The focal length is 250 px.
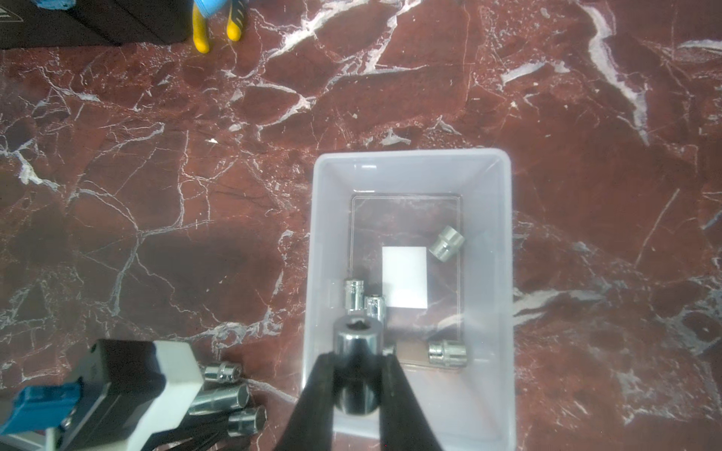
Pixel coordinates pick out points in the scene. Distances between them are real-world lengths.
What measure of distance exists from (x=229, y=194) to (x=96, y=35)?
22.7 cm

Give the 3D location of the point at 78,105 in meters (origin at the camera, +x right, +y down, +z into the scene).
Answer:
(-0.324, -0.128, 0.298)

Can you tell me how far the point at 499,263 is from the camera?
0.135m

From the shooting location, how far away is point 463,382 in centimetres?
17.8

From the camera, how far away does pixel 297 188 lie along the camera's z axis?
0.234 m

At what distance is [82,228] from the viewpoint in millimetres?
277

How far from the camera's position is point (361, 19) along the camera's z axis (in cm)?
24.0

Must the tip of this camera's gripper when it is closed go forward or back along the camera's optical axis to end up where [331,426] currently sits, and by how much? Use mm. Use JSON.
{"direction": "back", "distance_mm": 25}

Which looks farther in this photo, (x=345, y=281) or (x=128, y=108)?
(x=128, y=108)

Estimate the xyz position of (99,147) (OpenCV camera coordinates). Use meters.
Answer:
(-0.285, -0.077, 0.284)

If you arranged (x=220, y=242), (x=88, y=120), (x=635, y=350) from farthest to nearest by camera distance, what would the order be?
(x=88, y=120)
(x=220, y=242)
(x=635, y=350)

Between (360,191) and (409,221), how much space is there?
47 millimetres

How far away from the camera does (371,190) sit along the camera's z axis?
0.215 metres

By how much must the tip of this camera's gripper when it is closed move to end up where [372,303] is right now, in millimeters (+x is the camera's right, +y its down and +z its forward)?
(14, 9, 103)

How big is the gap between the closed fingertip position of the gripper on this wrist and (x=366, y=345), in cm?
1.8

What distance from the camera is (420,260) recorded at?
206 millimetres

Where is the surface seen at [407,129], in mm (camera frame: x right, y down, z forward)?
(46, -75, 221)

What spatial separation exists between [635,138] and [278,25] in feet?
1.049

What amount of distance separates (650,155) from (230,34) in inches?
14.45

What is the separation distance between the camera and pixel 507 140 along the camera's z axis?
0.672 ft

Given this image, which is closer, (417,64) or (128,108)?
(417,64)

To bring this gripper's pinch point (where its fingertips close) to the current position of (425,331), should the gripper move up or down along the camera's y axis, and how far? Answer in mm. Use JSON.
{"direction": "down", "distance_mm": 30}

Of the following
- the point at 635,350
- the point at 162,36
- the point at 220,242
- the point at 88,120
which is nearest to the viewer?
the point at 635,350

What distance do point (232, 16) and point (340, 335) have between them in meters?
0.299

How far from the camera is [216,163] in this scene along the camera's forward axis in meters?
0.253

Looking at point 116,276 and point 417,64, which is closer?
point 417,64

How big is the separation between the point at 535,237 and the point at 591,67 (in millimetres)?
133
